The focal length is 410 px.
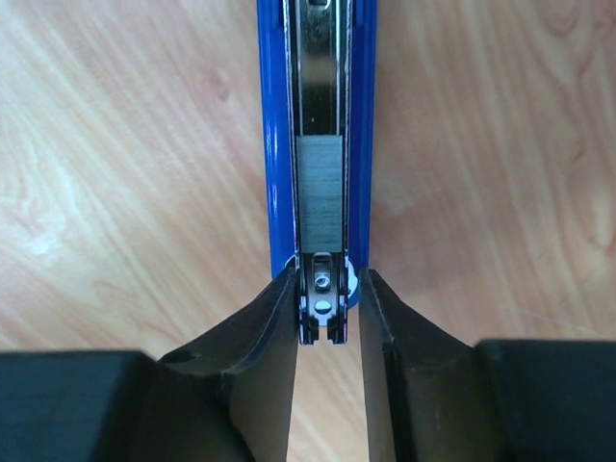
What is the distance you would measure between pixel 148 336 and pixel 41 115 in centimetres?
9.6

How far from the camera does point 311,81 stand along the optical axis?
4.33 inches

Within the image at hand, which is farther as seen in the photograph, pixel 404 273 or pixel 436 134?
pixel 404 273

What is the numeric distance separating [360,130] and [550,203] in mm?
79

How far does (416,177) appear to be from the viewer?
143 millimetres

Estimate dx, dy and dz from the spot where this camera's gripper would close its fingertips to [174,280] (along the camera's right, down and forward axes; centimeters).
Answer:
(-5.5, 0.3, 1.8)

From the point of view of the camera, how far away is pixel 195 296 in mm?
171

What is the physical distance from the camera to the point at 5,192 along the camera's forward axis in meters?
0.150

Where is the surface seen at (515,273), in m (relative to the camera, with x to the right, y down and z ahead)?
(0.084, 0.017, 0.162)

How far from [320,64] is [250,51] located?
2.8 cm

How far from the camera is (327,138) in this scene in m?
0.117

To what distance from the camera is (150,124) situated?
137 millimetres

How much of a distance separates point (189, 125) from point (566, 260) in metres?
0.150

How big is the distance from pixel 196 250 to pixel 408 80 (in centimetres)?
9.7

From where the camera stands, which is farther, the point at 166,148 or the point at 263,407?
the point at 166,148

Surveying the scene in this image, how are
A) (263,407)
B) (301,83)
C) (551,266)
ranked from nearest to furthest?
(263,407)
(301,83)
(551,266)

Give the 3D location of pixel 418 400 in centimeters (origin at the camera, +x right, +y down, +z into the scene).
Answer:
(1.3, 2.0, 4.9)

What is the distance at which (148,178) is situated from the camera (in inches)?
5.75

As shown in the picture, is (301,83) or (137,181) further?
(137,181)

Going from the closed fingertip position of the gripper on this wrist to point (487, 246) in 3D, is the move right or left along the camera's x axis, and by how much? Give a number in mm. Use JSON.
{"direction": "right", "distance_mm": 68}

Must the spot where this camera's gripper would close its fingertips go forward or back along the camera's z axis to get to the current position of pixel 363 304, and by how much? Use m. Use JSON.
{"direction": "back", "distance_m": 0.037}

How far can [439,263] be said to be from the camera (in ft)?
0.526

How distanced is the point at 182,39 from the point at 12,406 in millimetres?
116

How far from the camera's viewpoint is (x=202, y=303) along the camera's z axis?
17.3 centimetres

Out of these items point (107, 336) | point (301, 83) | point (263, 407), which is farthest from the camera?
point (107, 336)

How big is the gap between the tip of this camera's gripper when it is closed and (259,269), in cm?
2.5

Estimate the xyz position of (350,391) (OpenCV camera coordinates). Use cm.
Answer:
(2.1, 7.7, 19.8)
